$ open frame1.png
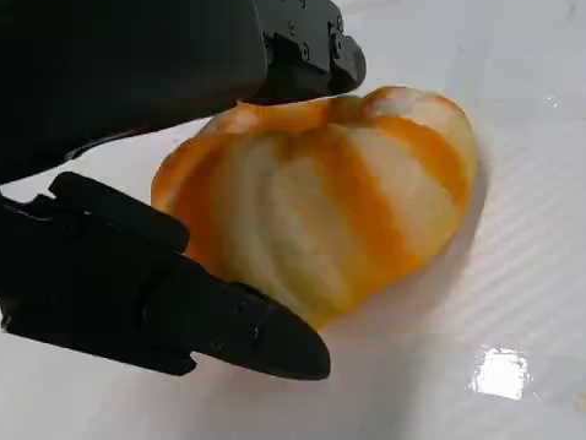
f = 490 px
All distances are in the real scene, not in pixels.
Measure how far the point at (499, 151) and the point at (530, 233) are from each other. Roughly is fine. 4cm.
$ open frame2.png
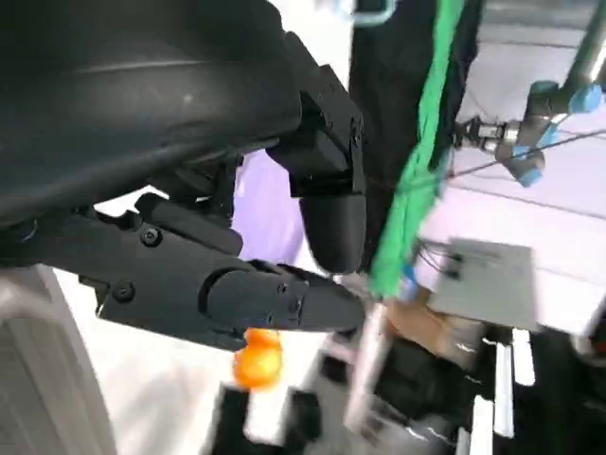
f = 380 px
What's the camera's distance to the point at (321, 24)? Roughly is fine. 46cm.
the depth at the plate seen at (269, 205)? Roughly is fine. 42cm.
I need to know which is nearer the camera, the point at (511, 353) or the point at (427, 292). The point at (427, 292).
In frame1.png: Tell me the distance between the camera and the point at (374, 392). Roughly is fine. 13cm.
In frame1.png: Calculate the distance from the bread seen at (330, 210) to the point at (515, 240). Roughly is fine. 6cm.
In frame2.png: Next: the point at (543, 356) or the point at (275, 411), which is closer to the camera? The point at (275, 411).
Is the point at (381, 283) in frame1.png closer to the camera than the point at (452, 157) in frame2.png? Yes.
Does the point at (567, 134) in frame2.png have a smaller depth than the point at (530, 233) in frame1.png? No.
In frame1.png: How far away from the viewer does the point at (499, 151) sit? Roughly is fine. 17cm.
